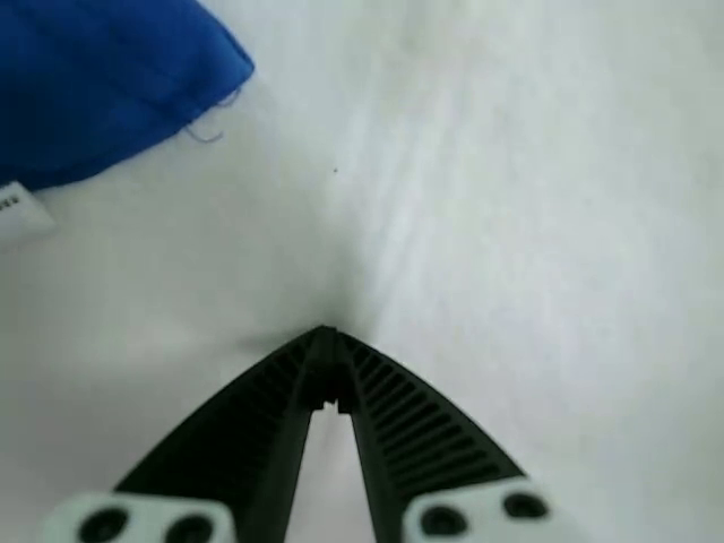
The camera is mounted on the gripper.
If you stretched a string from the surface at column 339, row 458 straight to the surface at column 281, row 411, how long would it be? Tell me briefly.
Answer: Close to 4.5cm.
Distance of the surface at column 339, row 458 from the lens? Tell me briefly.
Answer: Somewhere near 13.7cm.
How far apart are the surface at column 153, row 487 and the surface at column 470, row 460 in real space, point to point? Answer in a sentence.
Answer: I get 5.2cm.
